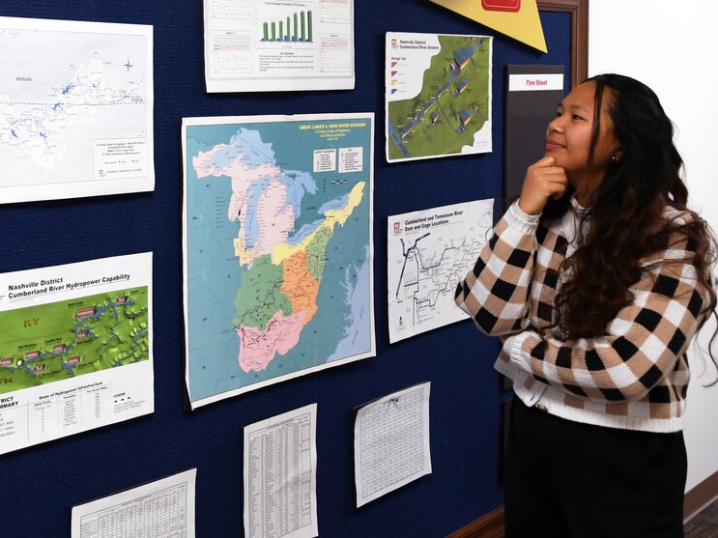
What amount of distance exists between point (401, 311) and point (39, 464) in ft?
3.35

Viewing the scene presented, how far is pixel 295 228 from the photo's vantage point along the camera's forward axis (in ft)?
6.51

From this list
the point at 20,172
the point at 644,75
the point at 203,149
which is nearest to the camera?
the point at 20,172

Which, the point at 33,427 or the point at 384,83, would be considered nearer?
the point at 33,427

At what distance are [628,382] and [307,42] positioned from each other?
40.0 inches

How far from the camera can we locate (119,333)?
1687mm

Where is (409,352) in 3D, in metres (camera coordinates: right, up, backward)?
(0.14, -0.23, -2.36)

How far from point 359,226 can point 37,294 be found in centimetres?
84

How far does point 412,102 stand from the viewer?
221 centimetres

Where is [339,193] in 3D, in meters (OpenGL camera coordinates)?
(-0.05, 0.18, -2.07)

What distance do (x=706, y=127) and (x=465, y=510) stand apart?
5.43ft

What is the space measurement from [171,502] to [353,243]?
74cm

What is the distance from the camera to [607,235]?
1.60m

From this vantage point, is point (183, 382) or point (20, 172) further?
point (183, 382)

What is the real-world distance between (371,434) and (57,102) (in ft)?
3.89

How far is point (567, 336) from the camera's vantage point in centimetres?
165

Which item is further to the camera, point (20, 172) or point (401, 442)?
point (401, 442)

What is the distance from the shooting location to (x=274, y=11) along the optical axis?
1.86 metres

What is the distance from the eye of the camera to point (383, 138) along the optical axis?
85.3 inches

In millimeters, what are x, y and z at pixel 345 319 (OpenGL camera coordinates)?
(-34, -125, -2142)

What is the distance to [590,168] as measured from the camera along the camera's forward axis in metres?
1.67

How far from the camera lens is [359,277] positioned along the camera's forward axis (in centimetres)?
216

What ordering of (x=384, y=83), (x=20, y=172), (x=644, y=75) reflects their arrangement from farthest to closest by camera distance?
(x=644, y=75) > (x=384, y=83) > (x=20, y=172)
